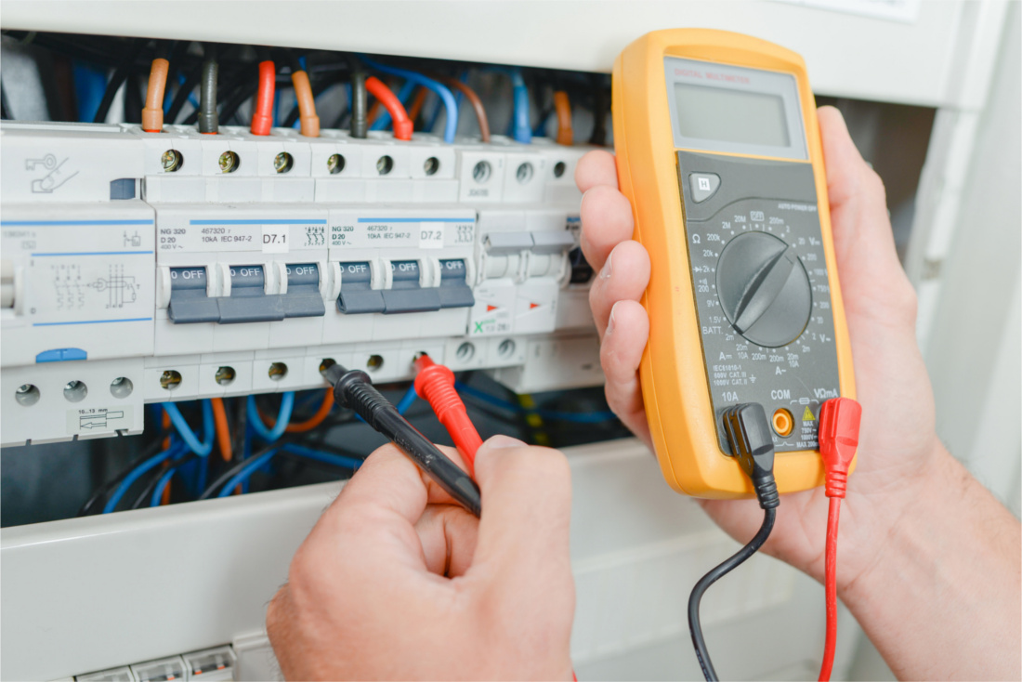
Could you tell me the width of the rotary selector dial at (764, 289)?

4.6 cm

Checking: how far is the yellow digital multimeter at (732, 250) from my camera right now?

38.3 cm

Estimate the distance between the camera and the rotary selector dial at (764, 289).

38.4 cm

